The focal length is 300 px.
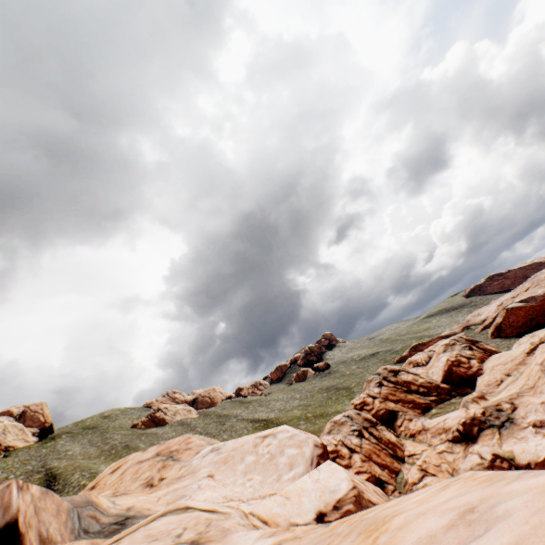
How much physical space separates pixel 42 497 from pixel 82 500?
3774 millimetres

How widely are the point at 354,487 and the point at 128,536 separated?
25.8 ft

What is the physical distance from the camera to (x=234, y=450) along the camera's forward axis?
1936 cm

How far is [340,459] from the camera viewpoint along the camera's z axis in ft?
114

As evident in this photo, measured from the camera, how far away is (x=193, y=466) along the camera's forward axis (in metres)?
19.2

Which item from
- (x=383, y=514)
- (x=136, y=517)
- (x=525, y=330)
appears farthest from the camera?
(x=525, y=330)

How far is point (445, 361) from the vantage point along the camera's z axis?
170 feet

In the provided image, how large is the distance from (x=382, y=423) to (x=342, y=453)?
46.4 feet

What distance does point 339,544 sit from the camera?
3.84 metres

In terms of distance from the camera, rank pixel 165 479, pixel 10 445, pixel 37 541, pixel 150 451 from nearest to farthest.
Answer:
pixel 37 541 < pixel 165 479 < pixel 150 451 < pixel 10 445

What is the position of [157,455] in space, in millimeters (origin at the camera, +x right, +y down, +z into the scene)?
(-8548, 13577, 22118)

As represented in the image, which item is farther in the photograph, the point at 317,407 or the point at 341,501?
the point at 317,407

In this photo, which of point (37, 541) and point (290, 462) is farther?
point (290, 462)

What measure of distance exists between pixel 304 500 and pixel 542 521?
38.0ft

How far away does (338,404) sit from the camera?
64.6 meters

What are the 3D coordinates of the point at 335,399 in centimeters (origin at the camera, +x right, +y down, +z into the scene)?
(1462, 2920, 6884)

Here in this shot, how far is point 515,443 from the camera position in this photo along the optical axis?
98.5 feet

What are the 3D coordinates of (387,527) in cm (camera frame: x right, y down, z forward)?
(125, 276, 326)

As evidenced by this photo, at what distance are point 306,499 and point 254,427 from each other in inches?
2398

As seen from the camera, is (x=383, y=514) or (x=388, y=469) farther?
(x=388, y=469)

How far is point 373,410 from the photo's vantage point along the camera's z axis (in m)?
48.5

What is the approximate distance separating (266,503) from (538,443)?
29.9 metres

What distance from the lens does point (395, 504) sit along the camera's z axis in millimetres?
4172
